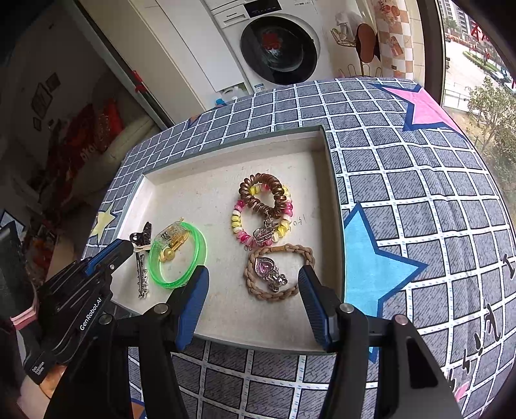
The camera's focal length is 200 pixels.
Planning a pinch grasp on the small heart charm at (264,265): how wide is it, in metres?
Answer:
0.017
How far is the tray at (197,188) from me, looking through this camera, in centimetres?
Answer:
25.9
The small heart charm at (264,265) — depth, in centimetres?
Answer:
16.4
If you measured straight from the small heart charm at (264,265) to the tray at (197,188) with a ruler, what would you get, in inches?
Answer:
5.9
